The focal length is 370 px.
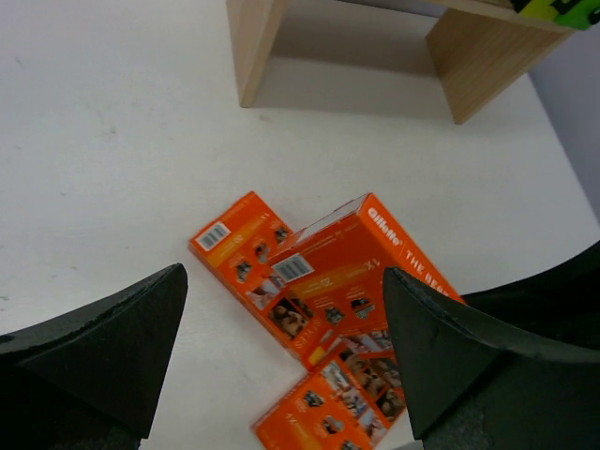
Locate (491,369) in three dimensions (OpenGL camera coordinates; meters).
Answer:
(0.036, -0.026, -0.068)

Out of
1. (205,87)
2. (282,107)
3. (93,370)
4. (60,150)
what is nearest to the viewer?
(93,370)

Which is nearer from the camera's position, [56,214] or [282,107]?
[56,214]

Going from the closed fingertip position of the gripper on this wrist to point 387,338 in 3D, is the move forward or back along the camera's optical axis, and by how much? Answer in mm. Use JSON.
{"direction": "forward", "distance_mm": 128}

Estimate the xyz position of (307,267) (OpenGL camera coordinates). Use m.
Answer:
(0.007, -0.028, -0.268)

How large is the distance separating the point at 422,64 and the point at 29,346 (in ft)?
2.416

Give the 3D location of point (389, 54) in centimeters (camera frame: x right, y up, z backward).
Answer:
(16.2, 30.8, -64.7)

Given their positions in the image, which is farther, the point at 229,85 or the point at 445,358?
the point at 229,85

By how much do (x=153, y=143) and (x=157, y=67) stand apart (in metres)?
0.116

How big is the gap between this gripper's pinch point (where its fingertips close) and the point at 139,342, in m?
0.062

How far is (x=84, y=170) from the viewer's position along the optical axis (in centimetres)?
40.5

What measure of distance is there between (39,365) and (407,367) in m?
0.100

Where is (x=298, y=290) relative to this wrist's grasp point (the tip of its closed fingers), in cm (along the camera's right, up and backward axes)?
(0.5, -3.1, -14.6)

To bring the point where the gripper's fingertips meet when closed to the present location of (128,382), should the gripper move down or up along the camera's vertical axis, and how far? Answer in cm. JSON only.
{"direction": "down", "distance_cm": 2.4}

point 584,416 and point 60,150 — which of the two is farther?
point 60,150

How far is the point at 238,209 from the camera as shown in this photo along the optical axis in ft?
1.391

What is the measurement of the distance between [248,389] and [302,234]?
20.7 centimetres

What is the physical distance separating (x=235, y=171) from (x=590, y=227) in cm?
65.3

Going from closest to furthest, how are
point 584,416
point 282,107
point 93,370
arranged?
point 584,416 → point 93,370 → point 282,107

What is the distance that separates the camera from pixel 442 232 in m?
0.548

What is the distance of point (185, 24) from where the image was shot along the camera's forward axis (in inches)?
20.41

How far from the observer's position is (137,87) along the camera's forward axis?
0.461 meters

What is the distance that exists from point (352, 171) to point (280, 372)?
0.290 meters

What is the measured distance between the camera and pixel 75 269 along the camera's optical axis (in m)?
0.369

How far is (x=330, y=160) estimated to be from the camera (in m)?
0.523

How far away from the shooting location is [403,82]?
0.633 meters

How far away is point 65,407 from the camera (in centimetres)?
7.1
